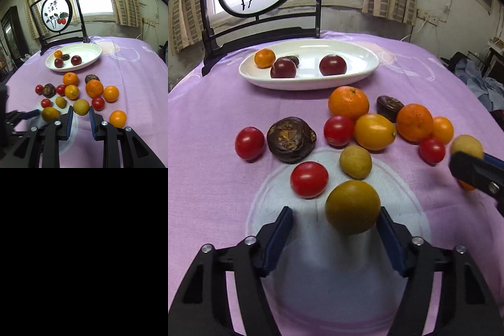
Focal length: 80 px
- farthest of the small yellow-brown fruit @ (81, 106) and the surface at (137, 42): The surface at (137, 42)
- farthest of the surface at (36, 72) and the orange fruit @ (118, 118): The surface at (36, 72)
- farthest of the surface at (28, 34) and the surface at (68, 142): The surface at (28, 34)
